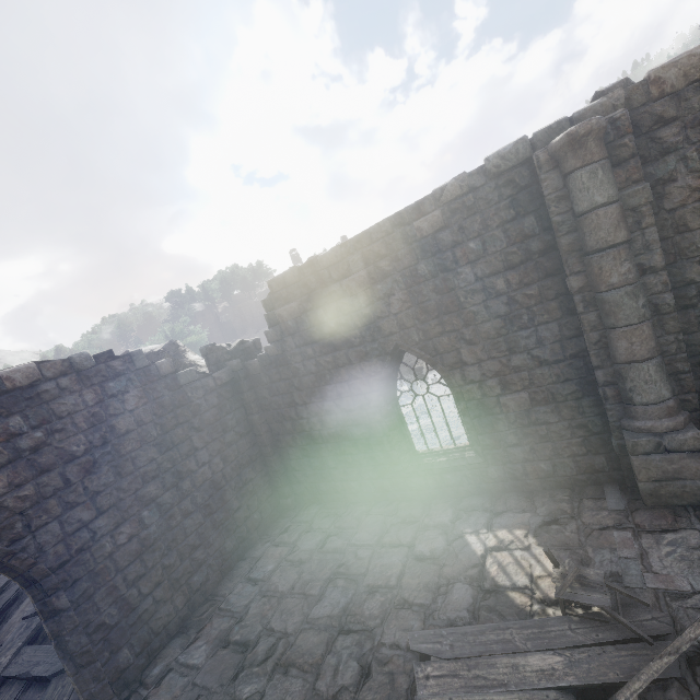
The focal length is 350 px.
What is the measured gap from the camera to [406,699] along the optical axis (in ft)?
16.2

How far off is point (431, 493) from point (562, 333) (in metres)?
5.10

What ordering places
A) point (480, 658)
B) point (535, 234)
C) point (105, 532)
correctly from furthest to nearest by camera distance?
point (105, 532) > point (535, 234) > point (480, 658)

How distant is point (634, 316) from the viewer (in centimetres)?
577

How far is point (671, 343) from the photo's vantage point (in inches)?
229

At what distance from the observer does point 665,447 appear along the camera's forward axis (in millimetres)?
5930

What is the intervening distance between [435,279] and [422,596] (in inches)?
242

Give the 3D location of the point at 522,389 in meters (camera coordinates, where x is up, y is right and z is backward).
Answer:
(-0.84, 3.64, -7.39)

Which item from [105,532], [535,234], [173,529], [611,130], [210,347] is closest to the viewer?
[611,130]

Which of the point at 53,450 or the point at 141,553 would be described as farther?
the point at 141,553

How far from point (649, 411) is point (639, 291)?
2.08 metres

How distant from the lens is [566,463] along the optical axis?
24.4 feet

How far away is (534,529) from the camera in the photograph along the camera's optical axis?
22.5ft

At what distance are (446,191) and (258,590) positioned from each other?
9.70m

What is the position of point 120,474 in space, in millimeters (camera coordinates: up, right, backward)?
(-2725, -5030, -7684)

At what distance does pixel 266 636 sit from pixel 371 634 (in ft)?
7.38

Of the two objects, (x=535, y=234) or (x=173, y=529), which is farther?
(x=173, y=529)

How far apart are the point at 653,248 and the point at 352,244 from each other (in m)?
5.43

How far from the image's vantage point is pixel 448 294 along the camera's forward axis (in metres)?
7.45

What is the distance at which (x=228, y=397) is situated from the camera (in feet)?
34.4

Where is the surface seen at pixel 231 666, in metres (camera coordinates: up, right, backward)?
(-5.87, -2.20, -6.49)

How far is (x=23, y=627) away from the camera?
30.3 ft

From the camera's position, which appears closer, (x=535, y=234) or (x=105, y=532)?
(x=535, y=234)
